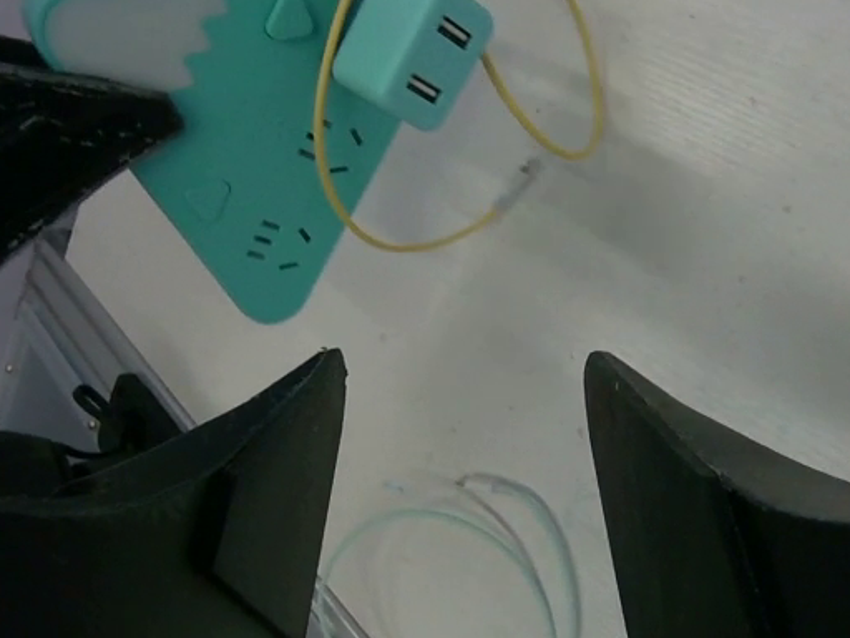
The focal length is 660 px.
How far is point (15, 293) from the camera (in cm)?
59.7
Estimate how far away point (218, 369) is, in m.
0.44
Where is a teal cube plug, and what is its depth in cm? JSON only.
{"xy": [417, 34], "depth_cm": 18.0}
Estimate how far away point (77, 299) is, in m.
0.55
